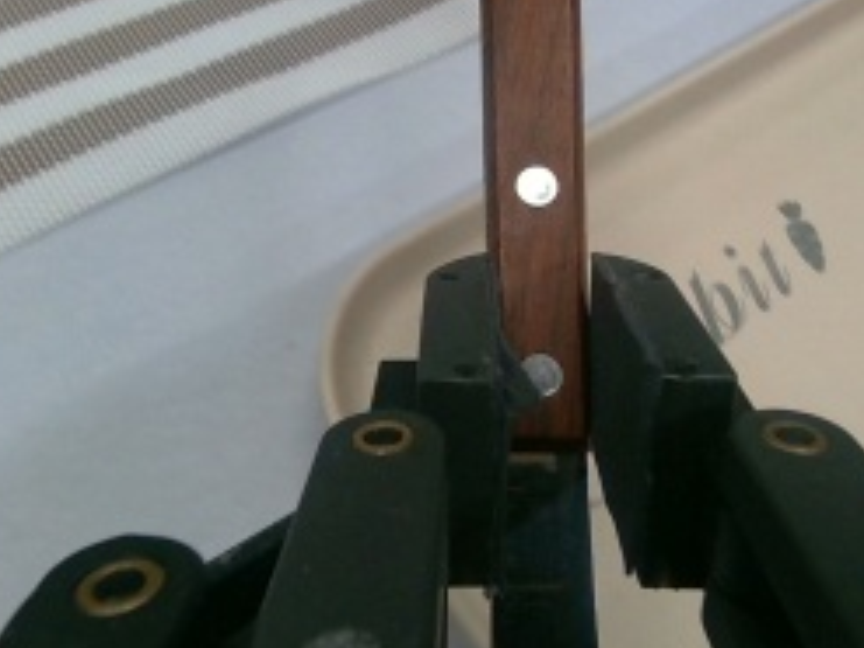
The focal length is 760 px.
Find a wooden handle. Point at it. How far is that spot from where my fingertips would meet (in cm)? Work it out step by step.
Where the fingertips would meet: pixel (533, 325), depth ~ 11.2 cm
Wooden handle: pixel (533, 145), depth ~ 10.4 cm
Forward = object depth - fingertip depth = 10.4 - 11.2 = -0.8 cm
Right of the fingertips ~ -0.1 cm
Down from the fingertips ~ -2.5 cm
Straight-line distance = sqrt(forward**2 + right**2 + down**2) = sqrt((-0.8)**2 + (-0.1)**2 + (-2.5)**2) = 2.6 cm
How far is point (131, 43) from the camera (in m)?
0.192
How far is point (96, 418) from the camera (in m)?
0.151
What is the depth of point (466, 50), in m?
0.206
